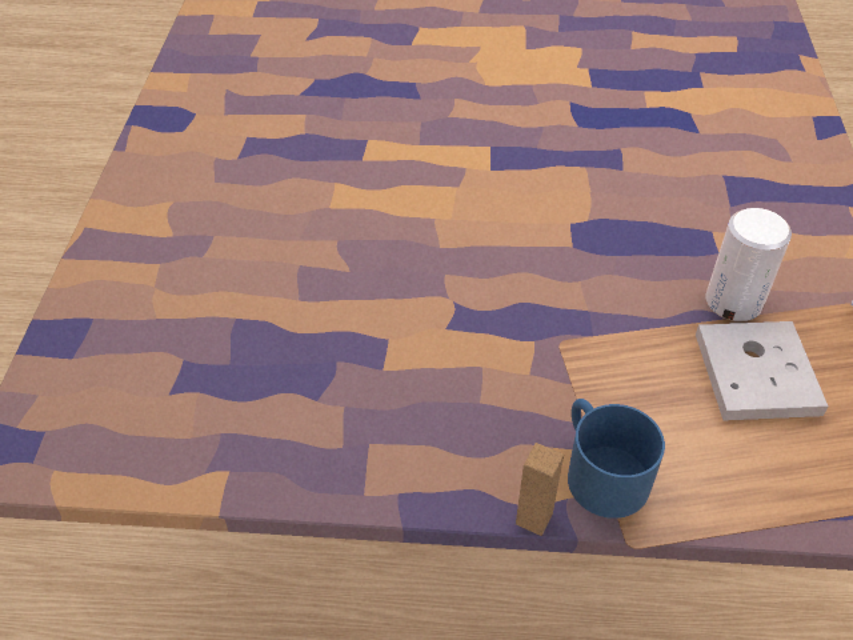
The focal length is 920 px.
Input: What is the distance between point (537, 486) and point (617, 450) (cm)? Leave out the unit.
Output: 15.1
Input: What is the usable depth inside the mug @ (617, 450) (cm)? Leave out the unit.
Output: 6.9
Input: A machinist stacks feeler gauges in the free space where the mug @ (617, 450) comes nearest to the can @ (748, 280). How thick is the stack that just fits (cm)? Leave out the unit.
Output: 22.8
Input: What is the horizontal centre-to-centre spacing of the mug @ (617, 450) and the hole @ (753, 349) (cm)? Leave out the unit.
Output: 23.8
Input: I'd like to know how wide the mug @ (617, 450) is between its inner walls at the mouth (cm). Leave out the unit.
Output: 7.9
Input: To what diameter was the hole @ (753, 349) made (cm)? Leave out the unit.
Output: 2.4
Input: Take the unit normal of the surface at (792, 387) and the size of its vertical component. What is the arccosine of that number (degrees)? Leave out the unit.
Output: 0
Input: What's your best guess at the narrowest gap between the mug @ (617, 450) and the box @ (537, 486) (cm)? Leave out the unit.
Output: 2.8
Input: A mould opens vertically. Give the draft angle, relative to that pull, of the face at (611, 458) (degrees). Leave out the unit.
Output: 90
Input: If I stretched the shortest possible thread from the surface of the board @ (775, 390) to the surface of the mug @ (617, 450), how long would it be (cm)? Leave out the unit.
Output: 10.9
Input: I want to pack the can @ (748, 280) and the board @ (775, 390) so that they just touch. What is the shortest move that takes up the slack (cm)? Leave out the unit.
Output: 1.4
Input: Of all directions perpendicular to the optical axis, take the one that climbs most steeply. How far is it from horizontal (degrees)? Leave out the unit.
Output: 42
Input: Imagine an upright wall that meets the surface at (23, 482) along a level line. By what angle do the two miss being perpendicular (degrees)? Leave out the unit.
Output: 0
